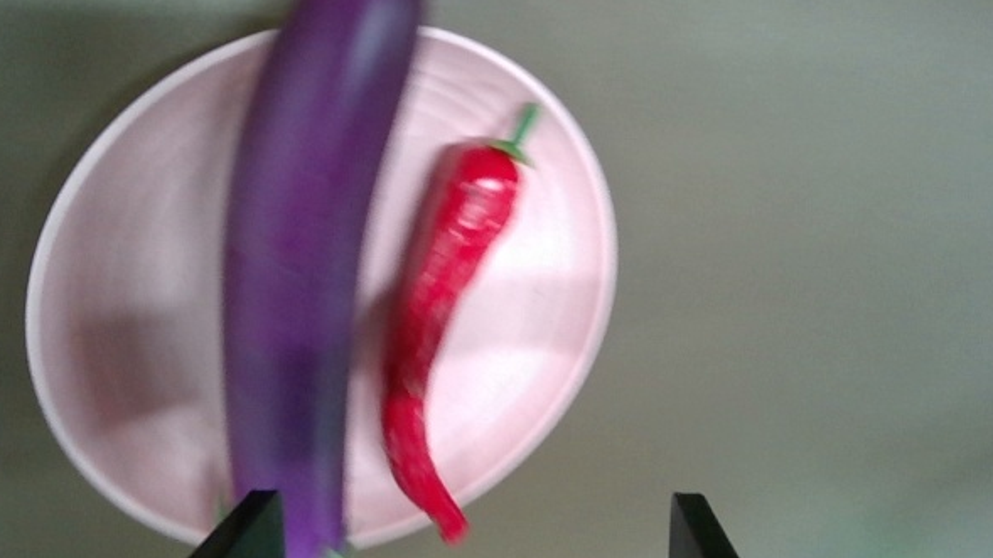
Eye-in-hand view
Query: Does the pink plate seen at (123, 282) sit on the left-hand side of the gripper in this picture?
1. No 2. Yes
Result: 2. Yes
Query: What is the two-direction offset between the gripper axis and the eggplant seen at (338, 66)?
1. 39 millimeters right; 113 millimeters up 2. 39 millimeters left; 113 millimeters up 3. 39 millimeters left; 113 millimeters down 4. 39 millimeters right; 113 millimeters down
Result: 2. 39 millimeters left; 113 millimeters up
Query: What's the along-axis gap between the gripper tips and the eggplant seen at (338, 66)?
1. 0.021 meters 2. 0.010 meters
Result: 1. 0.021 meters
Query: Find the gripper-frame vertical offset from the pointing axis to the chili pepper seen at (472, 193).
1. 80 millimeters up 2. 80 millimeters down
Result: 1. 80 millimeters up
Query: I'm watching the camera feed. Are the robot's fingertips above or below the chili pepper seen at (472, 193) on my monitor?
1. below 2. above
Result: 1. below
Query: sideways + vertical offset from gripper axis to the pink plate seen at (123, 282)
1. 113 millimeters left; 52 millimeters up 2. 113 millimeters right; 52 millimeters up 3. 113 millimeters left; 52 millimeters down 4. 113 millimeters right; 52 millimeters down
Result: 1. 113 millimeters left; 52 millimeters up
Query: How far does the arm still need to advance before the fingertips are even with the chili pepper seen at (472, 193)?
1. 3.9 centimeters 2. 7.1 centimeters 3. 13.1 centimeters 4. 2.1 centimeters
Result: 2. 7.1 centimeters
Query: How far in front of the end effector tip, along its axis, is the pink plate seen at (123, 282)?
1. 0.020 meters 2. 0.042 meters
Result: 2. 0.042 meters
